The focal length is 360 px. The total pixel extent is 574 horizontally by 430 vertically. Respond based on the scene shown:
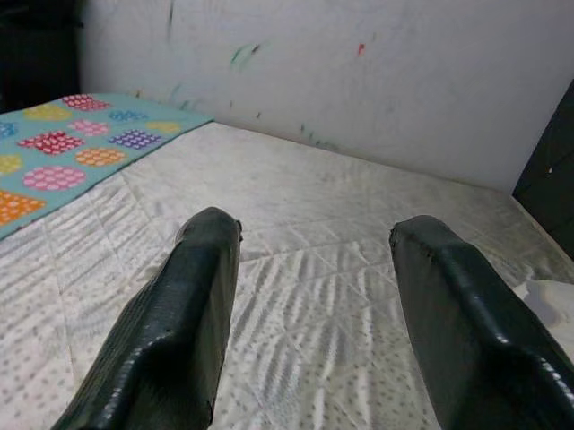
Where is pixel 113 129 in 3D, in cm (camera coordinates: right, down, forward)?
(-55.6, -26.8, 116.6)

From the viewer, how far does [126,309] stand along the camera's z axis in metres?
0.064

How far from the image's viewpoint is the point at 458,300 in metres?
0.066

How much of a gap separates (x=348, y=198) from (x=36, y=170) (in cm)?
80.3

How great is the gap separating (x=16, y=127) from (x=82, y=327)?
2.661ft

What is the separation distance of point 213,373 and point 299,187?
0.999 m

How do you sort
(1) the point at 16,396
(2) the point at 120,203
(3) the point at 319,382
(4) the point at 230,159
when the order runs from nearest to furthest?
(1) the point at 16,396
(3) the point at 319,382
(2) the point at 120,203
(4) the point at 230,159

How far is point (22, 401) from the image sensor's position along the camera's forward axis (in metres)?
0.419

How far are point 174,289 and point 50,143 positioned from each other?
3.741ft

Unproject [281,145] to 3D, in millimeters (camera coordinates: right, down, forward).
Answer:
(-23, -251, 1361)

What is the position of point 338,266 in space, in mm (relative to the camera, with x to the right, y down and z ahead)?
(107, 112, 767)

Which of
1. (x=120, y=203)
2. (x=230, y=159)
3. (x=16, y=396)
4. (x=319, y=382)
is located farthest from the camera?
(x=230, y=159)

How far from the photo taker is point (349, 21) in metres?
1.244

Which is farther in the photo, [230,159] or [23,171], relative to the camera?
[230,159]

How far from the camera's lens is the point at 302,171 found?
1.183 meters

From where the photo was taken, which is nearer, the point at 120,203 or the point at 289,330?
the point at 289,330

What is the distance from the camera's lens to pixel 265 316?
60.2 cm

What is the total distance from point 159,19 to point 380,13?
31.67 inches

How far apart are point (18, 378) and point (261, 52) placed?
122.1cm

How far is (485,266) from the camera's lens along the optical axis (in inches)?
2.79

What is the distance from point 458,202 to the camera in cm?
119.8

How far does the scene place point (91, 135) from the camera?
1092 mm

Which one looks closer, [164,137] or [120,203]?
[120,203]
